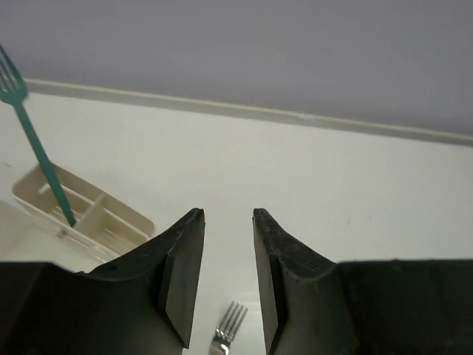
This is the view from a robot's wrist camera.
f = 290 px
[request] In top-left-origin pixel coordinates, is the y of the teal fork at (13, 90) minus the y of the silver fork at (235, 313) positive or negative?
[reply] Negative
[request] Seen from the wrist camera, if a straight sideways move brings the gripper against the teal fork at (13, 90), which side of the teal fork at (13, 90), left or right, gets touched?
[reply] Right
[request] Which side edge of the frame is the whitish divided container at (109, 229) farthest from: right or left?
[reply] Right
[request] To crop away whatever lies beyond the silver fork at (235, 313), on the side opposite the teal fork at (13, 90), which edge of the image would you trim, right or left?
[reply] Right
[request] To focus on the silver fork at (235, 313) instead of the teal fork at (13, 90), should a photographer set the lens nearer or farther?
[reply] Farther
